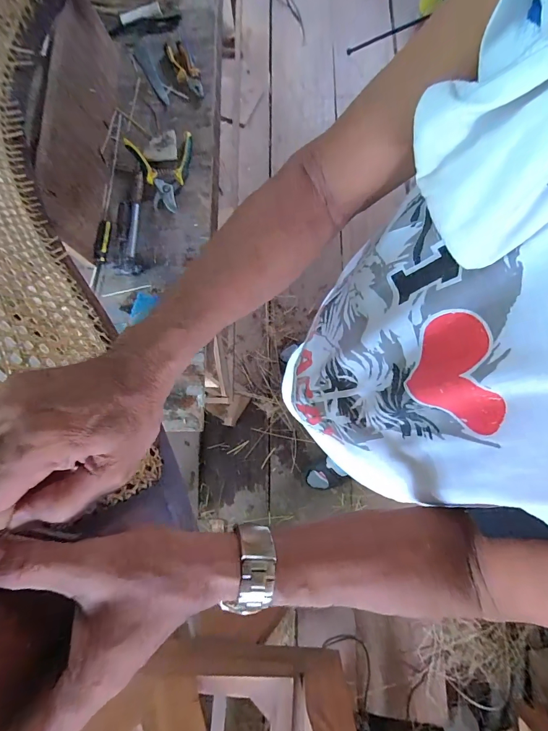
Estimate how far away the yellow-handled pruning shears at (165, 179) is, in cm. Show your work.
Edge pixels: (124, 138), (175, 213)
Actual size across the view: about 18.7 cm
Size in pixels = sqrt((175 - 124)^2 + (213 - 138)^2) = 91 px
Focal length: about 350 px
Distance = focal length * actual size / size in pixels = 350 * 18.7 / 91 = 71.9 cm
